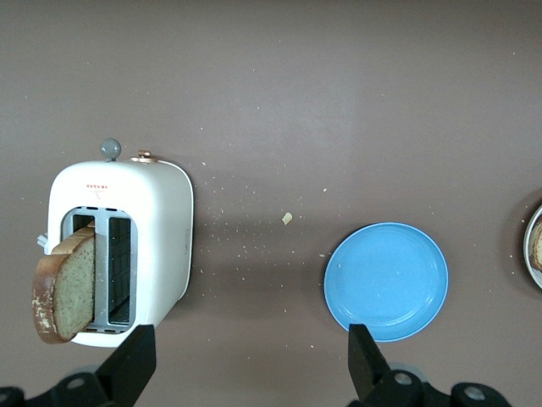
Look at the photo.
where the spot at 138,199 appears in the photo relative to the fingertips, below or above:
above
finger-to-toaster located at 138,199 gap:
0.255 m
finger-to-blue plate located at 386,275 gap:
0.421 m
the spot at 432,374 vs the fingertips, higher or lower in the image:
lower
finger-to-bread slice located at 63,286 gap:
0.254 m
